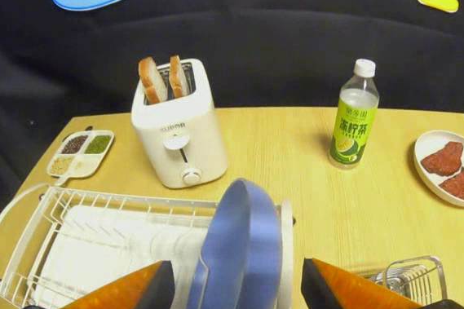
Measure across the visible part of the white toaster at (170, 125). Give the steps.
True size: about 11.4 cm
Opposite edges: (138, 134), (216, 115)
Size in the image = sqrt((216 - 138)^2 + (134 - 115)^2) = 80 px
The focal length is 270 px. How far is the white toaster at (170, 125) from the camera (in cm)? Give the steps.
Depth = focal length * true size / size in the image = 270 * 11.4 / 80 = 38.5 cm
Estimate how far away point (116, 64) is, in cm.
58.8
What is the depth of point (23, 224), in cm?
40.8
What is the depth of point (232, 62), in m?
0.589
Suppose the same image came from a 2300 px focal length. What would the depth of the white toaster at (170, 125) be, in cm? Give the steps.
Depth = focal length * true size / size in the image = 2300 * 11.4 / 80 = 327.8 cm
